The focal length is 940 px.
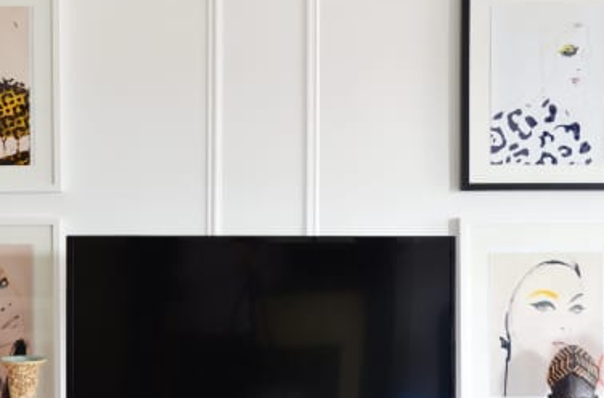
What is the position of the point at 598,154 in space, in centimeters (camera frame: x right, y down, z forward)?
(81, -12, 266)

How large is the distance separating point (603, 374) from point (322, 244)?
34.8 inches

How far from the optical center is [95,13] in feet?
8.53

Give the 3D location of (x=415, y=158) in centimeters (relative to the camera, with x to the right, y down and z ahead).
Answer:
(31, -11, 265)

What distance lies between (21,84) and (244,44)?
2.04 feet

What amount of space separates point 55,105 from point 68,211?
0.29 meters

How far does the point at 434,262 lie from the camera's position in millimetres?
2477

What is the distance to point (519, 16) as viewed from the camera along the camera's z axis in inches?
105

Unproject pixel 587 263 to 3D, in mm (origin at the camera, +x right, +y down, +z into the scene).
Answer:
(787, 181, 2657)

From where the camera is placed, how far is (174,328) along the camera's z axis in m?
2.42

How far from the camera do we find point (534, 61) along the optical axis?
2.65 meters

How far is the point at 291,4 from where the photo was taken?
8.66ft

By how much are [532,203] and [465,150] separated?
0.24 m

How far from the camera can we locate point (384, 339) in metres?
2.46

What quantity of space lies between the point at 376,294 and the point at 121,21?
1022 millimetres

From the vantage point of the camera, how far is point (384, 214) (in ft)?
8.65

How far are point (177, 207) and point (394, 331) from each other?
26.7 inches

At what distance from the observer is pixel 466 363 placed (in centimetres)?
262
